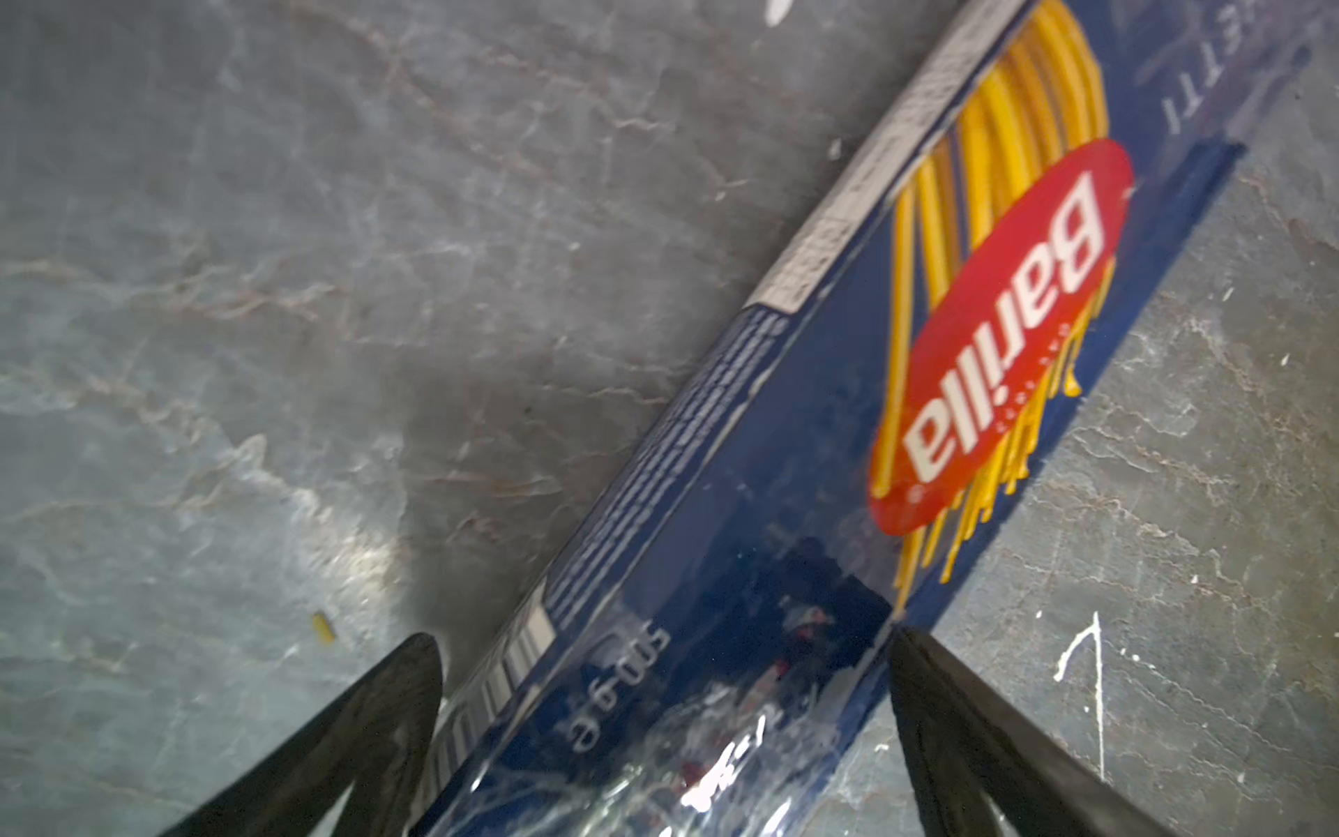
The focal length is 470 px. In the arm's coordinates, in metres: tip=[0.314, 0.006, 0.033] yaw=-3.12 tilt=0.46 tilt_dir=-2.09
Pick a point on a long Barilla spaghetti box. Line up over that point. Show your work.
Long Barilla spaghetti box: pixel (667, 702)
Where the gripper would land: (665, 668)
Error right in the picture ≈ -0.003 m
Error up in the picture ≈ 0.004 m
Picture right, in the arm's axes = (cos(yaw), sin(yaw)) = (cos(-3.12), sin(-3.12)) = (-1.000, -0.022)
Picture up, in the arm's axes = (-sin(yaw), cos(yaw)) = (0.022, -1.000)
Move = error right · picture right + error up · picture up = -0.003 · (-1.000, -0.022) + 0.004 · (0.022, -1.000) = (0.003, -0.004) m
New position = tip + move = (0.314, 0.006) + (0.003, -0.004) = (0.317, 0.002) m
Length of the move = √(0.003² + (-0.004)²) = 0.005 m
Lined up before moving (within 0.02 m)? 0.005 < 0.02, so yes
